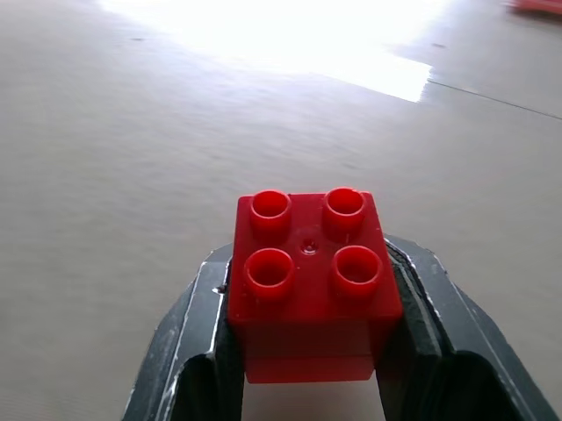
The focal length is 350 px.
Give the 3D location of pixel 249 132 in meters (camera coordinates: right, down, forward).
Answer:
(-0.013, -0.039, 0.175)

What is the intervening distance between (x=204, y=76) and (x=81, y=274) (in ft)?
0.484

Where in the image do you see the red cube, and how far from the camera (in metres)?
(309, 280), 0.067 metres

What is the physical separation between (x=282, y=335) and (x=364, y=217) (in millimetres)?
30

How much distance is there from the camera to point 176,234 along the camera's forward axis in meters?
0.129

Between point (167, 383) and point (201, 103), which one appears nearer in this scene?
point (167, 383)

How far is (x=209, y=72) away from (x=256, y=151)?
8.8cm

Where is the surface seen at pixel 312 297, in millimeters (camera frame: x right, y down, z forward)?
(7, 16, 64)

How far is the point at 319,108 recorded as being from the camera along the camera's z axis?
194 mm

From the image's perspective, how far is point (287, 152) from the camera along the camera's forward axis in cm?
16.6

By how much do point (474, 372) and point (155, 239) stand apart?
106 mm

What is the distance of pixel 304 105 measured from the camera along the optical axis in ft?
0.636

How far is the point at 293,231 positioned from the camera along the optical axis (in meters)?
0.075

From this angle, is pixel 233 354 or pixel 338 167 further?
pixel 338 167

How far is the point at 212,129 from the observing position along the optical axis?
6.92 inches

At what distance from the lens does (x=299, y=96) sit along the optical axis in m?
0.201

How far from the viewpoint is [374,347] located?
0.070 meters
